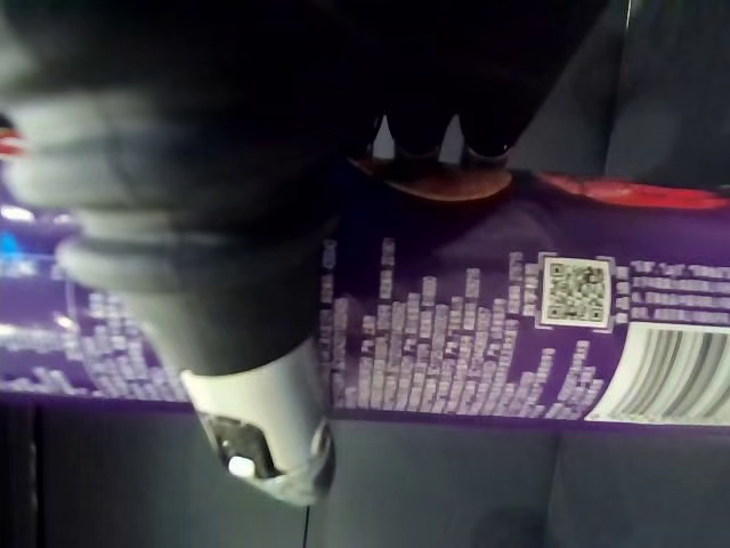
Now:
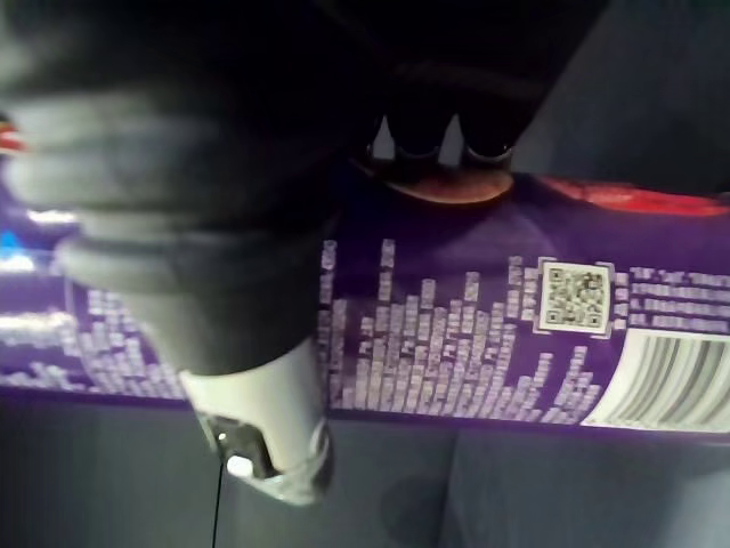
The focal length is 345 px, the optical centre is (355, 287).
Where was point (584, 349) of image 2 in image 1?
moved
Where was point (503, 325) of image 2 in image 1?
moved
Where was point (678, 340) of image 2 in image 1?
moved
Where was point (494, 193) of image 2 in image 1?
on the gripper
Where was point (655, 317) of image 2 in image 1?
moved
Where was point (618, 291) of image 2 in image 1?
moved
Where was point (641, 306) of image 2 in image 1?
moved
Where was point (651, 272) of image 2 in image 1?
moved
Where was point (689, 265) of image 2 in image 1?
moved
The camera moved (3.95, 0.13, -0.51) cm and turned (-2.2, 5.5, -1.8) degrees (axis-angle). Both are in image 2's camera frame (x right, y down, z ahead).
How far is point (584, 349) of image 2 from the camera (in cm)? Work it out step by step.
Match in image 1: it moved, so can't triangulate
Depth by eye: about 7.4 cm
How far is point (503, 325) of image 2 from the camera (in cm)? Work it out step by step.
Match in image 1: it moved, so can't triangulate
Depth by eye: about 7.4 cm
